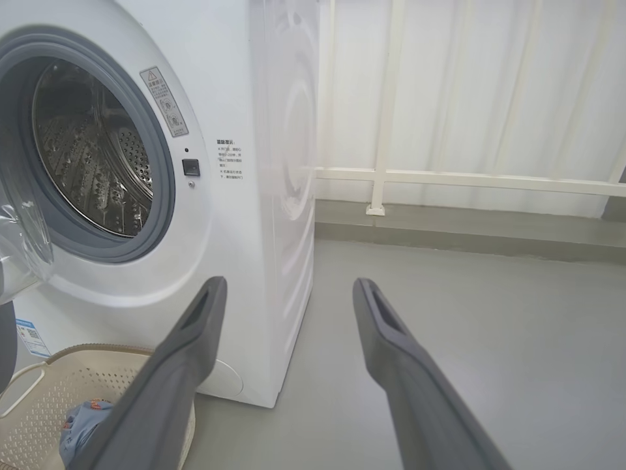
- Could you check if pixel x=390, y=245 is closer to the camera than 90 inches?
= yes
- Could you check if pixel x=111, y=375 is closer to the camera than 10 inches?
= no
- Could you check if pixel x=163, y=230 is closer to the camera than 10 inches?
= no
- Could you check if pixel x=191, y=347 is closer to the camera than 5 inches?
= yes
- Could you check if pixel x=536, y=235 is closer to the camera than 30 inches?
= no
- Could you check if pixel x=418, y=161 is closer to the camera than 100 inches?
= yes
